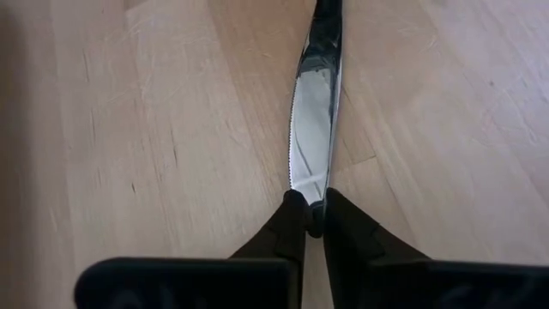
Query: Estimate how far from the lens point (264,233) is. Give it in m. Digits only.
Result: 0.071
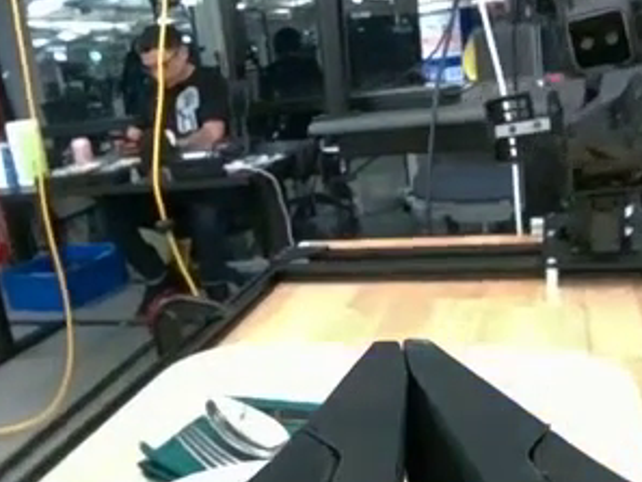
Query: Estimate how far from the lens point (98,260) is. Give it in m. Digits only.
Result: 3.698
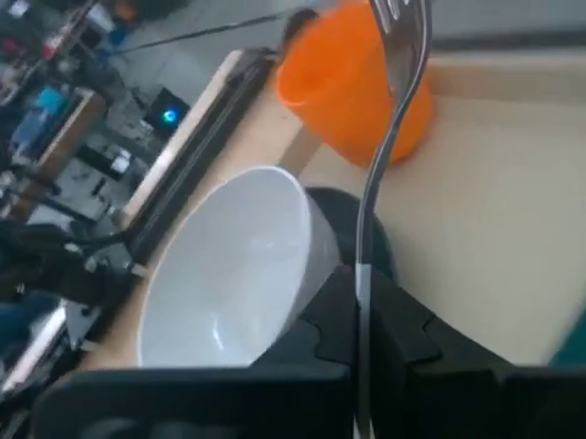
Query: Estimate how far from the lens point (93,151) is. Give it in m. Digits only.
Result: 2.730
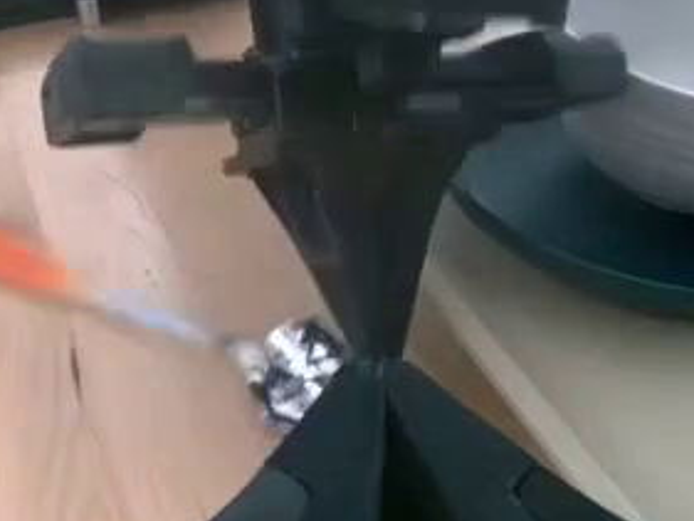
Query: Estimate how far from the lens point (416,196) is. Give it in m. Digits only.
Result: 0.244
